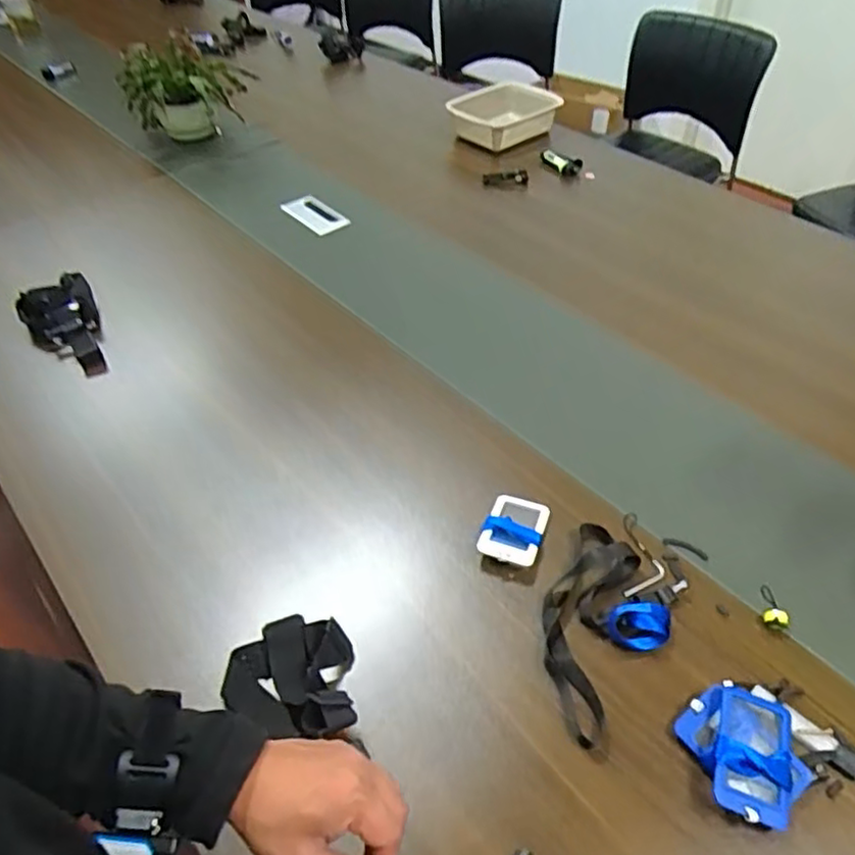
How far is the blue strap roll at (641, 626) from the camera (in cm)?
73.9
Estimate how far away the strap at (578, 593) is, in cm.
74.7
